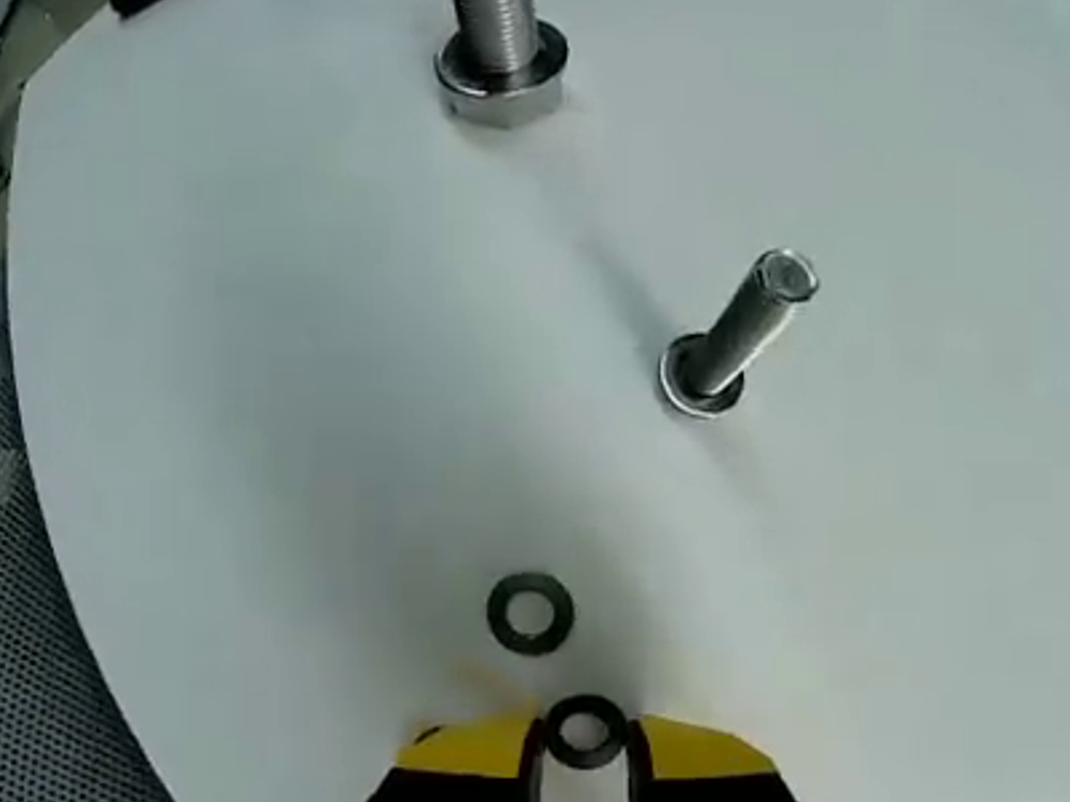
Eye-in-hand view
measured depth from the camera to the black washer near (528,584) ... 12.9 cm
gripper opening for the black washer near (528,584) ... 2.0 cm
